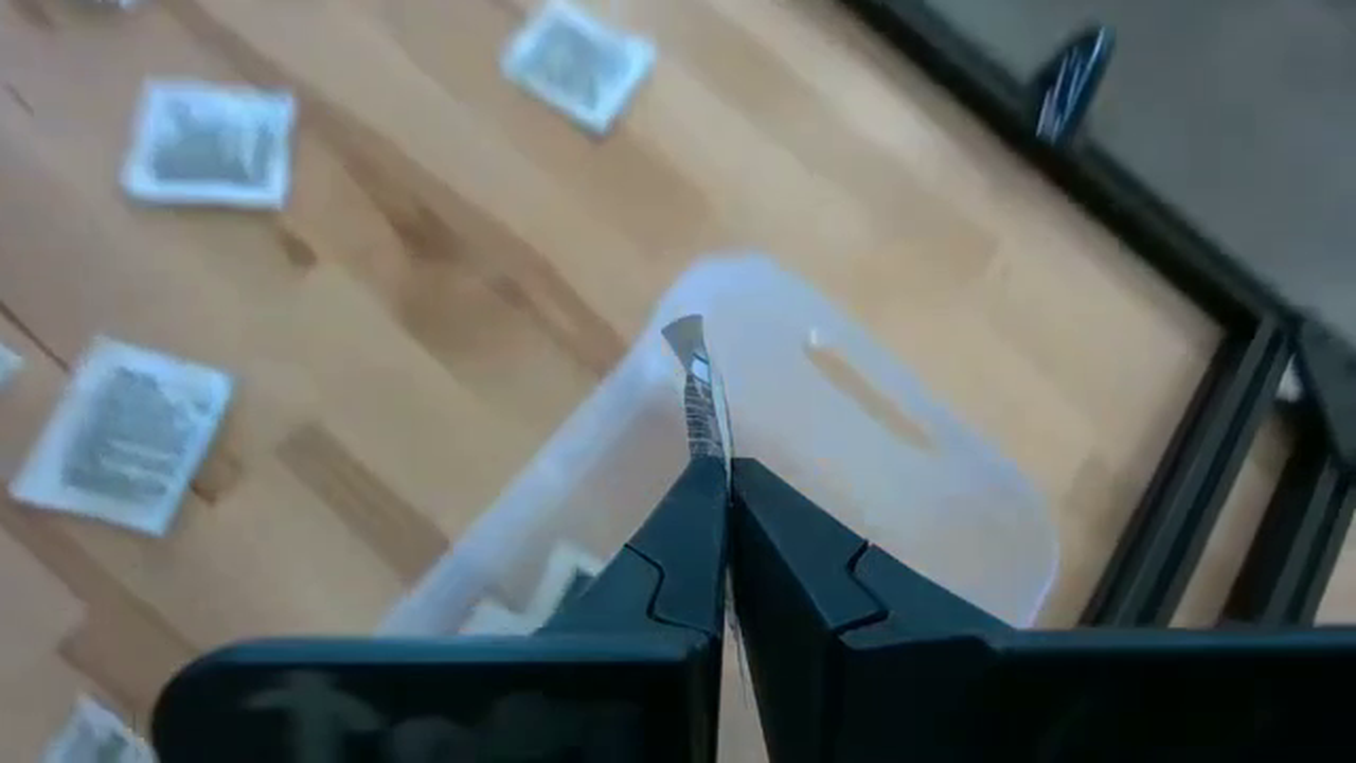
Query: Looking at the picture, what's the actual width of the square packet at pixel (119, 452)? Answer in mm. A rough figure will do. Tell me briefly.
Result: Around 51 mm across.
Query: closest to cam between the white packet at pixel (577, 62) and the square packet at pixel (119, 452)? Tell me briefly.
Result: The square packet, by the look of it.
